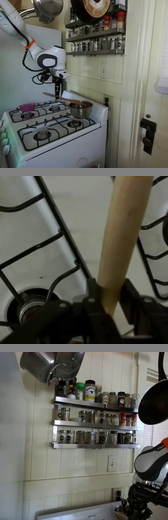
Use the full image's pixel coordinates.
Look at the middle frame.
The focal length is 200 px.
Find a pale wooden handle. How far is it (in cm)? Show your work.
Location: (125, 226)
Edge pixels: (103, 239), (135, 245)
Size in the image = sqrt((135 - 103)^2 + (245 - 239)^2) = 33 px
Actual size ≈ 2.0 cm
Depth = focal length * actual size / size in the image = 200 * 2.0 / 33 = 12.1 cm
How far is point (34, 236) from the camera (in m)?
0.319
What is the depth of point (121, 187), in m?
0.102
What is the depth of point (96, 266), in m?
0.342
